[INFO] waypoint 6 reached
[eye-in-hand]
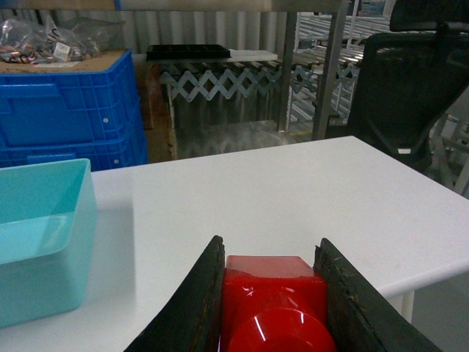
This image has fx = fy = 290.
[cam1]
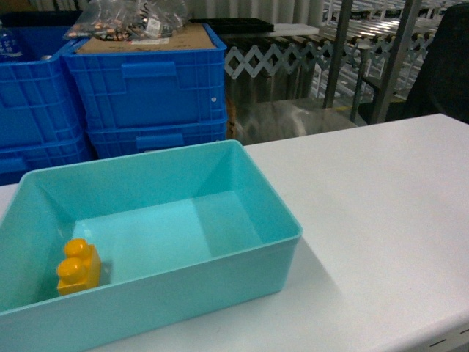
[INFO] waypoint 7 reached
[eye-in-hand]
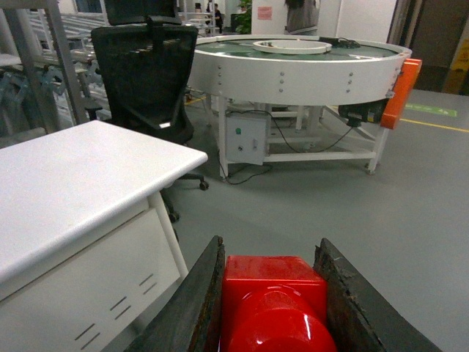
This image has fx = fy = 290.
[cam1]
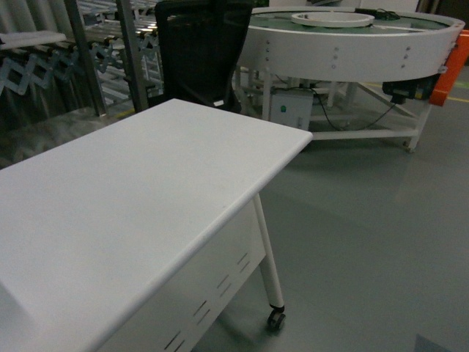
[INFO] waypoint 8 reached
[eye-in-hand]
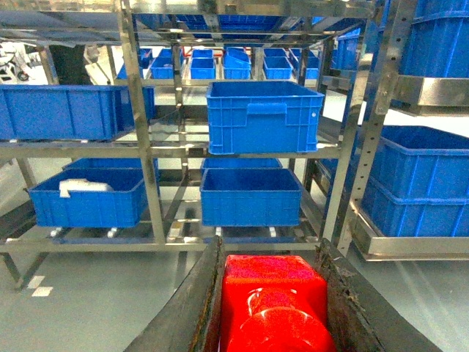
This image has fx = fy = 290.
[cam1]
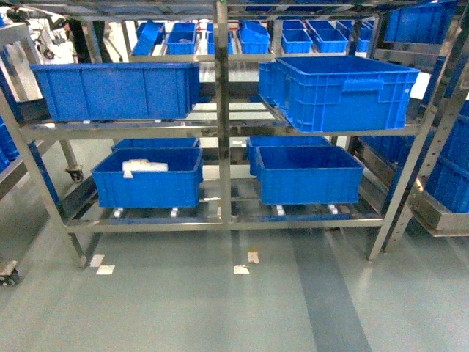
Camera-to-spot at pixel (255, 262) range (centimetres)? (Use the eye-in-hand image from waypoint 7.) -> ~9.4 cm
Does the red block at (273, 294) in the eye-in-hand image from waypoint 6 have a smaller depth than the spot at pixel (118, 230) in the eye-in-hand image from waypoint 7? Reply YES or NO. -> YES
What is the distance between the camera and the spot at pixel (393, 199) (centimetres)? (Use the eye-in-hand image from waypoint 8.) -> ~100.8 cm
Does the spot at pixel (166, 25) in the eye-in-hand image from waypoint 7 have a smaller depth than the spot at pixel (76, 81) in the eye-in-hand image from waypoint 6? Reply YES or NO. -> NO
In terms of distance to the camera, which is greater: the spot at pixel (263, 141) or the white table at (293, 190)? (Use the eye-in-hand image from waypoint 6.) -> the spot at pixel (263, 141)
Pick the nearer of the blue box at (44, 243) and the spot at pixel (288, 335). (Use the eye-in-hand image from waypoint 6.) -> the spot at pixel (288, 335)
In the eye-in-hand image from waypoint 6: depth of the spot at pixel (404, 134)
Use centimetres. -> ~131.3 cm
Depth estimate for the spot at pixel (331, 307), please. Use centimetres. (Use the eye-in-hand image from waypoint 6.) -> ~7.7 cm
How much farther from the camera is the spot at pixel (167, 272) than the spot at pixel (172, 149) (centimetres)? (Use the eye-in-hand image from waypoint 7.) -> ~12.5 cm
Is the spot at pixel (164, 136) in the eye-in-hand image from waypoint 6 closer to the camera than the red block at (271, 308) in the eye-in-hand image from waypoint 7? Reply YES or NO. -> NO
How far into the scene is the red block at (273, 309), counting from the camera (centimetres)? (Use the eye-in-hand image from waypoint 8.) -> ~7.6 cm
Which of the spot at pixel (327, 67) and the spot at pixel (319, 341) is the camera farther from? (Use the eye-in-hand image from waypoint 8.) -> the spot at pixel (327, 67)
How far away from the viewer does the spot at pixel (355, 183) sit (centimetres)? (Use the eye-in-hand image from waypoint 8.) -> ~107.2 cm
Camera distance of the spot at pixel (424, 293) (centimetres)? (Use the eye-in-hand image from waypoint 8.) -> ~128.9 cm
